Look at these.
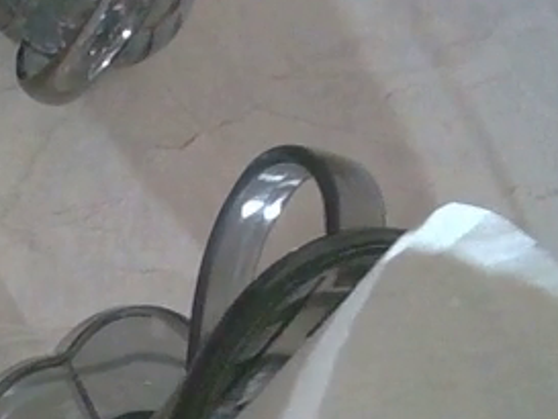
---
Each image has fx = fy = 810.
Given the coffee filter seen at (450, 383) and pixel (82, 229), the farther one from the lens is pixel (82, 229).
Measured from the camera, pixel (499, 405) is 15.3 centimetres away.
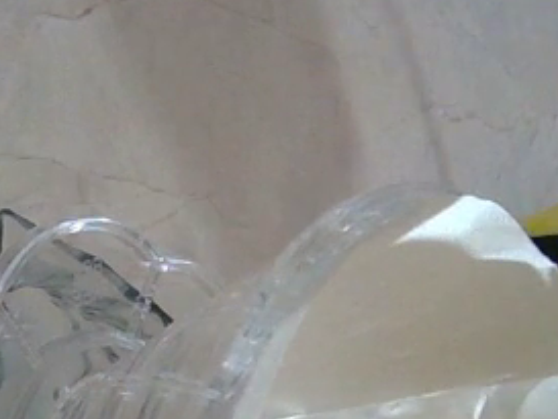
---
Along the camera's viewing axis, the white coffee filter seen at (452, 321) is 14.1 centimetres out.
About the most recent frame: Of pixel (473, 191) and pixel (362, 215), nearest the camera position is pixel (362, 215).
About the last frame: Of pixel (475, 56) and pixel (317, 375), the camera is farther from pixel (475, 56).
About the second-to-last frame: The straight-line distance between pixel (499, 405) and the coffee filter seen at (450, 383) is 1.1 centimetres.
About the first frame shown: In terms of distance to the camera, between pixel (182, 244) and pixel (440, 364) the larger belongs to pixel (182, 244).
